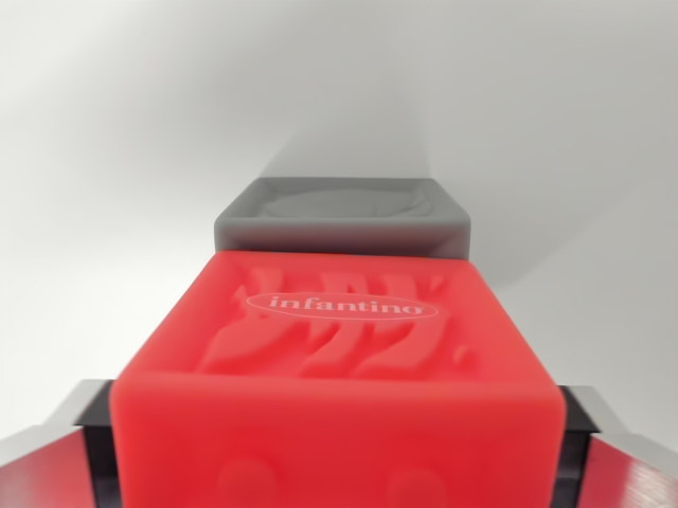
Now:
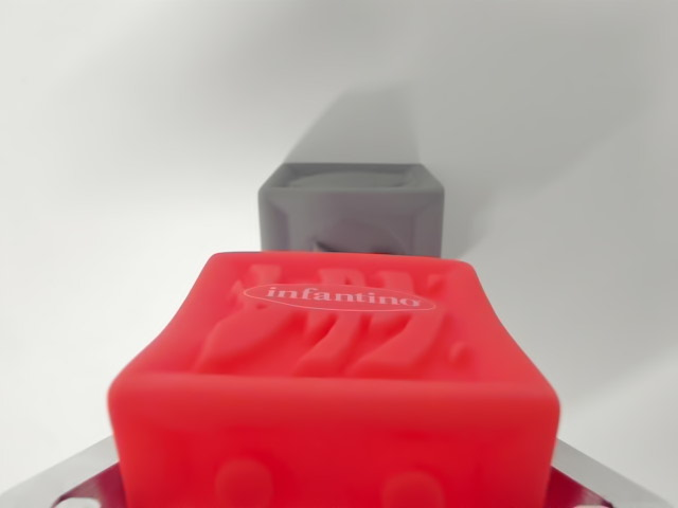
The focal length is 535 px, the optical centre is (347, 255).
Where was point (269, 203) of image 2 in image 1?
[232, 239]
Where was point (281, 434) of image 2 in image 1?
moved
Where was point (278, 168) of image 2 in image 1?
[250, 185]
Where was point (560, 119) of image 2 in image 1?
[608, 122]
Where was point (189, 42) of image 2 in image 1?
[136, 26]
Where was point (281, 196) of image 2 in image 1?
[248, 229]
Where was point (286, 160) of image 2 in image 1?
[262, 174]
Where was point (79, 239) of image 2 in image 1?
[5, 274]
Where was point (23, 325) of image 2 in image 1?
out of view
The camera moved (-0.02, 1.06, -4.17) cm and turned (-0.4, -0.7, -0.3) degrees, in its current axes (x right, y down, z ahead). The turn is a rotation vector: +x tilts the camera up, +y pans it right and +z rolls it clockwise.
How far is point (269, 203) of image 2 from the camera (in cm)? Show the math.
Match in image 1: (232, 239)
Lens distortion: small
Without the rotation = (232, 239) rotated by (0.4, 0.7, 0.3) degrees = (239, 235)
Disparity in y = 235 − 203 = 32 px
Pixels from centre = 235 − 255 = -20 px
Depth = (focal length × move down − pixels from centre × move ahead) / disparity = (535 × 1.06 − (-20) × (-4.17)) / 32 = (567.1 − 83.4) / 32 = 483.7 / 32 = 15.1 cm
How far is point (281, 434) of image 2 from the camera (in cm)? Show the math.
Match in image 1: it moved, so can't triangulate
Depth ≈ 7.0 cm
